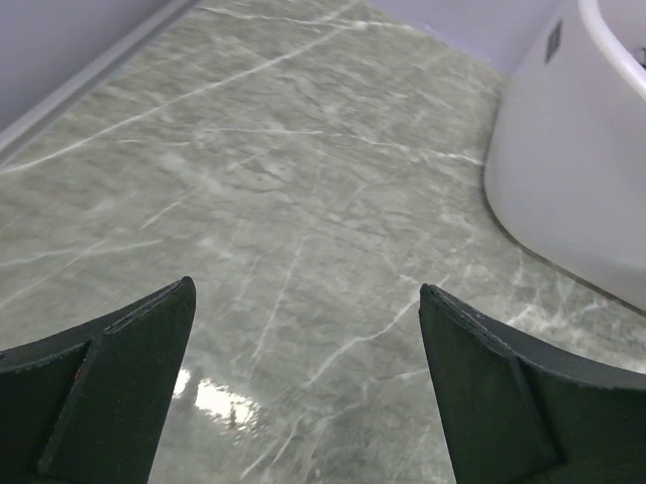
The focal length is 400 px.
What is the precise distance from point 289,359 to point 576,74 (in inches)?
9.21

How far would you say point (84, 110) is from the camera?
0.903ft

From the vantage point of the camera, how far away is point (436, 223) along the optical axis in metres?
0.309

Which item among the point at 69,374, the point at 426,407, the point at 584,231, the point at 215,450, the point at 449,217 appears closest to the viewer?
the point at 69,374

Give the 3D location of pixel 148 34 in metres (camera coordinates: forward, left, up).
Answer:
(0.334, 0.148, 0.179)

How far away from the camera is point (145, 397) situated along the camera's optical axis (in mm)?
109

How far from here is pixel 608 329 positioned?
0.303m

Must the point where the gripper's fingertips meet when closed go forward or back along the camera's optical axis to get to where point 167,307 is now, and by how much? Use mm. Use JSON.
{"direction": "back", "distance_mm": 27}

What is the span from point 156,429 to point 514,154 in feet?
0.931

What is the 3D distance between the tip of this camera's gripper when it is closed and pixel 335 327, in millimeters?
104

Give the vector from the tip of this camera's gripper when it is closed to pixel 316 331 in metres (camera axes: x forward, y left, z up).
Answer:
(0.093, -0.003, -0.036)

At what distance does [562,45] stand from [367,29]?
0.700ft

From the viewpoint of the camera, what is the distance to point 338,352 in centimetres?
24.0

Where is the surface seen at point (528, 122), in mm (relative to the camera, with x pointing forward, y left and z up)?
(277, -146, 86)

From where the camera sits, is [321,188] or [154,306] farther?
[321,188]

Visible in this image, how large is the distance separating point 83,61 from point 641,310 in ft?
1.654

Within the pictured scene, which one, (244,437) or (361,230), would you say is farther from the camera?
(361,230)

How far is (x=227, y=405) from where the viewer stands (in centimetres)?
21.0

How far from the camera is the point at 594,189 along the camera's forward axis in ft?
0.788

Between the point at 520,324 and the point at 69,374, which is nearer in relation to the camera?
the point at 69,374

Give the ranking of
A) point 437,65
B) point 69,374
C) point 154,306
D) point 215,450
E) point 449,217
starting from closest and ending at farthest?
point 69,374 → point 154,306 → point 215,450 → point 449,217 → point 437,65

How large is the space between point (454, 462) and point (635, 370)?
0.885 feet

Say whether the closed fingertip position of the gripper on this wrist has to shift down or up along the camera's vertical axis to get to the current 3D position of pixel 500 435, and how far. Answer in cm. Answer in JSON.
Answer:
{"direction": "down", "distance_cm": 2.2}

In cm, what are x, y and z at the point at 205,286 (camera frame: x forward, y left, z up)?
(23.8, 7.0, -2.5)

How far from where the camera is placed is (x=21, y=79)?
27.9 centimetres

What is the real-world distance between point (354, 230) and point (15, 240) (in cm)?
20.8

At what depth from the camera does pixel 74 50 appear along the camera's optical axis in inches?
12.30
